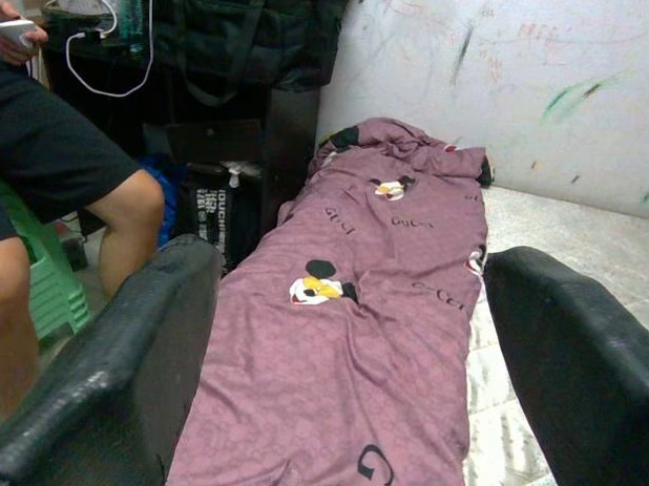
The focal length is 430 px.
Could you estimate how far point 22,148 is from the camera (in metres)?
0.769

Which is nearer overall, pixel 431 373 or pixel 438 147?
pixel 431 373

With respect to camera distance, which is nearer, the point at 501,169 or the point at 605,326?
the point at 605,326

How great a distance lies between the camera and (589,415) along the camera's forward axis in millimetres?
66

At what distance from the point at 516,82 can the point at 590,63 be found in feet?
0.582

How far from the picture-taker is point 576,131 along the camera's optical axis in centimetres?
118.7

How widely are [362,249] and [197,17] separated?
0.638 meters

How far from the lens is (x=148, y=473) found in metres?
0.067

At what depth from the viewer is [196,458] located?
448 mm

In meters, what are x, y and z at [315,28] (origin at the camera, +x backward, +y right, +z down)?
(-0.951, -0.020, -0.481)

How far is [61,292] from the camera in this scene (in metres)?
1.019

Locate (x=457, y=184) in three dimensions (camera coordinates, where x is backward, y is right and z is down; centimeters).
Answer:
(-115.1, 35.9, -15.9)

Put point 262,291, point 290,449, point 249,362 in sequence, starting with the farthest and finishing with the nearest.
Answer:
point 262,291, point 249,362, point 290,449

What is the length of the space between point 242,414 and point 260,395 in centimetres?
3.6

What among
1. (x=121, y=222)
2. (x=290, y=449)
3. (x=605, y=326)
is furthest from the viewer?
(x=121, y=222)

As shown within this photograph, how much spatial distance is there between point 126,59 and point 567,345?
48.72 inches

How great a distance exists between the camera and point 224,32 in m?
0.939

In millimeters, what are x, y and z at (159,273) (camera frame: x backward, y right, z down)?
(-74, -29, 5)

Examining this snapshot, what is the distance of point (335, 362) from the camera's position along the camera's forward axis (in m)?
0.590

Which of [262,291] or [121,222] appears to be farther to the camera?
[121,222]

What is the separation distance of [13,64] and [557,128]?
4.283ft

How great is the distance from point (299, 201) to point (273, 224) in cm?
26.8

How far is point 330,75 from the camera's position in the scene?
111.0cm
